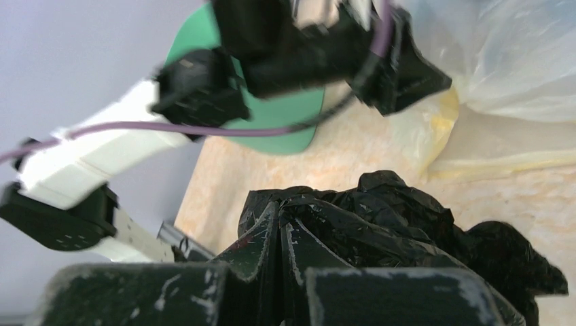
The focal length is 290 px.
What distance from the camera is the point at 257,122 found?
495 millimetres

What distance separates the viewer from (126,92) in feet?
2.569

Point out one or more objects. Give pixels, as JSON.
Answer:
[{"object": "black bag", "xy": [408, 224]}]

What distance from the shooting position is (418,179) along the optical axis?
437 mm

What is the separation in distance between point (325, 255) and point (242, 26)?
203mm

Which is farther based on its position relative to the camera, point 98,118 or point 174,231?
point 174,231

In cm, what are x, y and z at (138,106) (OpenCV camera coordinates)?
(-14.2, -5.6, 27.7)

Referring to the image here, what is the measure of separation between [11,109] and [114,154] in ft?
1.827

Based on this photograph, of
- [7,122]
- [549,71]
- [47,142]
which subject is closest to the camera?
[549,71]

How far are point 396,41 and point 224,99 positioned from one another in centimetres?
15.7

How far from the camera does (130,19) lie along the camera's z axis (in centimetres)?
76.3

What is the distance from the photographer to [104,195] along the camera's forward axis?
0.386m

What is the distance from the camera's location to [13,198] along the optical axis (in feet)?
0.942

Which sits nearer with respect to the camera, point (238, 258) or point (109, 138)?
point (238, 258)

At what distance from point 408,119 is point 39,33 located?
792 millimetres

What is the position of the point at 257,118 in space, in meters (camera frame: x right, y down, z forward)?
(-0.052, -0.078, 0.492)

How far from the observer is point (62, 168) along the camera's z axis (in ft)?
0.956

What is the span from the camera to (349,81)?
0.970 feet
